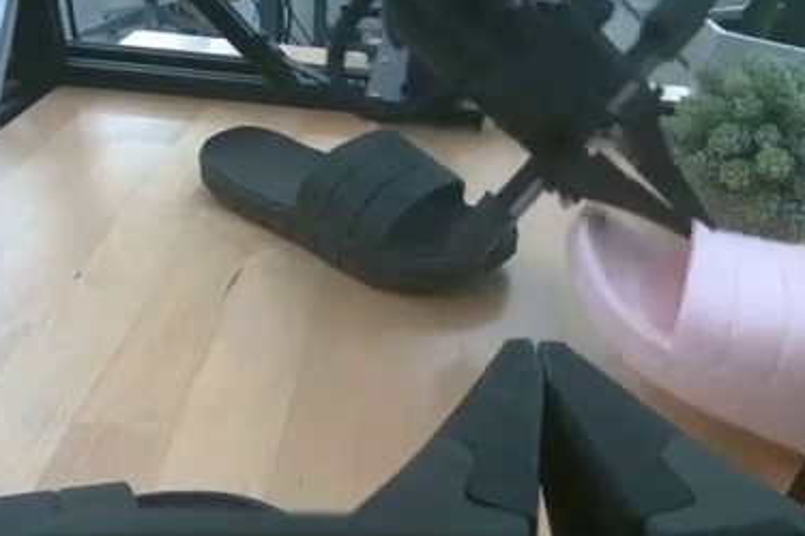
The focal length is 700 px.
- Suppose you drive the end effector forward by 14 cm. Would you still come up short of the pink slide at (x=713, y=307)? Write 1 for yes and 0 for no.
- 1
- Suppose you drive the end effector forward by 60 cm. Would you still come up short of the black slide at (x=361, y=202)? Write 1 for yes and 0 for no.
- 0
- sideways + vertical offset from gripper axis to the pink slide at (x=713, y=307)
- Right by 0.103 m; down by 0.071 m.
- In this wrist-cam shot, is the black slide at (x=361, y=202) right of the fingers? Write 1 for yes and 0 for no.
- 0
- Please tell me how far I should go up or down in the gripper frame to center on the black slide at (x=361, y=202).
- Down by 0.053 m.
